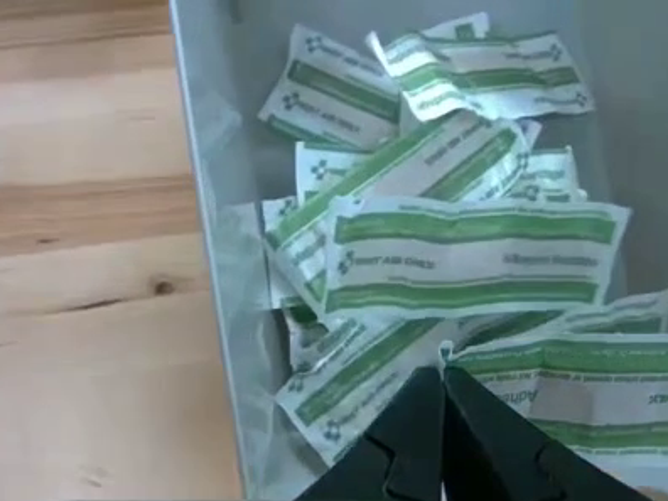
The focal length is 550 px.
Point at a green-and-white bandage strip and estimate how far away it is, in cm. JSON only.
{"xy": [645, 398], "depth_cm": 13.4}
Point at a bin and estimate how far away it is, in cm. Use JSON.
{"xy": [651, 142], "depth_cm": 17.3}
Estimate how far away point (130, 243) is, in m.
0.181
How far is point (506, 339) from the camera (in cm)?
14.8
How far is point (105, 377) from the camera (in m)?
0.178
